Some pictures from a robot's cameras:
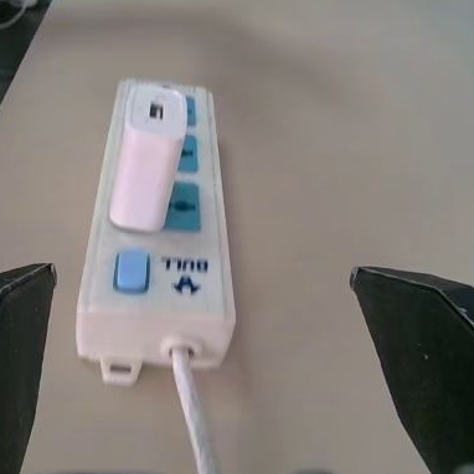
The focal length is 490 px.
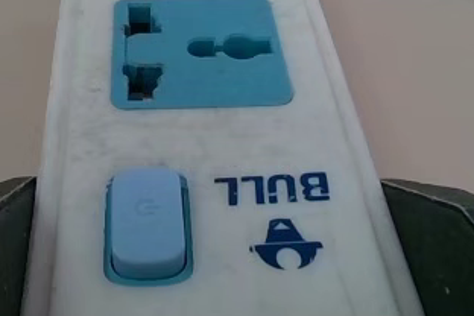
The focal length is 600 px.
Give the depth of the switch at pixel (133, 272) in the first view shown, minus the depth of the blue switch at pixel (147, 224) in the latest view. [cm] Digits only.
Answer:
9.7
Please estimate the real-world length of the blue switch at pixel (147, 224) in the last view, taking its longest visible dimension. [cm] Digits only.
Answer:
1.7
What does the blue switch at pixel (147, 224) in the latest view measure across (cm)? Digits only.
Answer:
1.2
